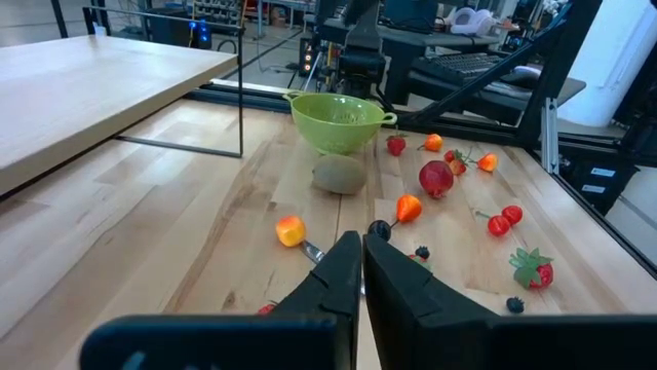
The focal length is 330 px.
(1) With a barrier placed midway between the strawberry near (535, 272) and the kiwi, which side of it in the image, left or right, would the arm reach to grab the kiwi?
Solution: left
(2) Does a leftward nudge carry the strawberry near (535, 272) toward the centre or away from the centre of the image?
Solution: toward the centre
